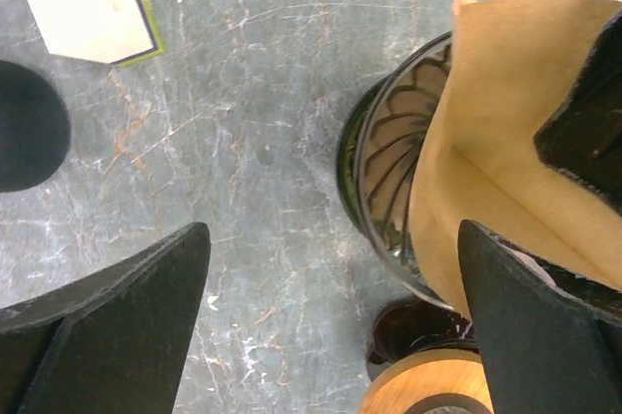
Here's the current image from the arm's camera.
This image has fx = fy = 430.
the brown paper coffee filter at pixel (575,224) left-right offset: right by 8.9 cm
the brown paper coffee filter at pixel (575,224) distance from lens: 15.7 cm
